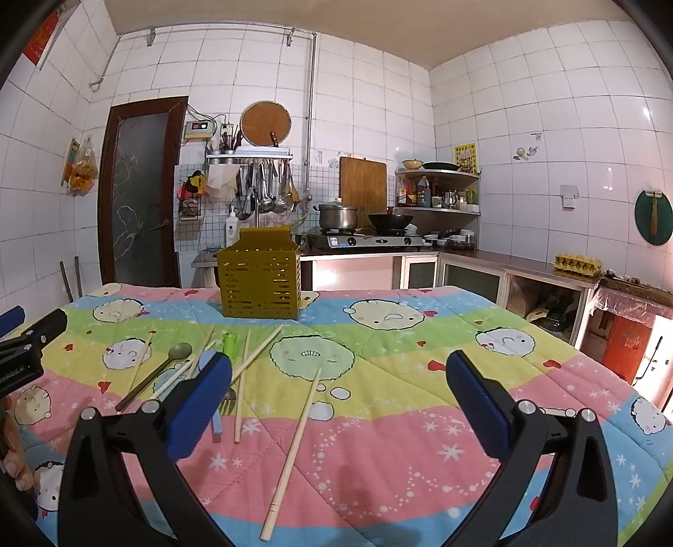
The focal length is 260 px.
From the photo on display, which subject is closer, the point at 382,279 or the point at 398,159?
the point at 382,279

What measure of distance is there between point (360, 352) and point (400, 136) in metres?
2.28

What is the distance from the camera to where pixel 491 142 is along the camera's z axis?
169.1 centimetres

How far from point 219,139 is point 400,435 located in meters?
1.86

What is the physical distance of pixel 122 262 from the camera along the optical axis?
1.36 meters

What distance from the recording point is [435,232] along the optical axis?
227.1cm

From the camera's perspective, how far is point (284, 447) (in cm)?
18.1

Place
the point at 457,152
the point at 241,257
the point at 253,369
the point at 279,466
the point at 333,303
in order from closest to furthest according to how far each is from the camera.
1. the point at 279,466
2. the point at 253,369
3. the point at 241,257
4. the point at 333,303
5. the point at 457,152

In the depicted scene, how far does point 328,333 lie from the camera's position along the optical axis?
0.41m

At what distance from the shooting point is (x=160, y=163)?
4.423 ft

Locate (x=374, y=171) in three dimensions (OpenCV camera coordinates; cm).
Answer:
(30.2, -87.2, 201.5)

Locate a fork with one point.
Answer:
(227, 404)

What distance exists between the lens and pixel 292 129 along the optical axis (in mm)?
1682

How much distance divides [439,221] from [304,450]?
7.961 feet

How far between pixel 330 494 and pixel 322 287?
1.31 meters

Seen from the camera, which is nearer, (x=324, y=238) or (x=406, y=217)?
(x=324, y=238)

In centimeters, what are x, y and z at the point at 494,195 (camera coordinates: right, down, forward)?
(128.4, -66.0, 177.8)

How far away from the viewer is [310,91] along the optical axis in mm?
1645
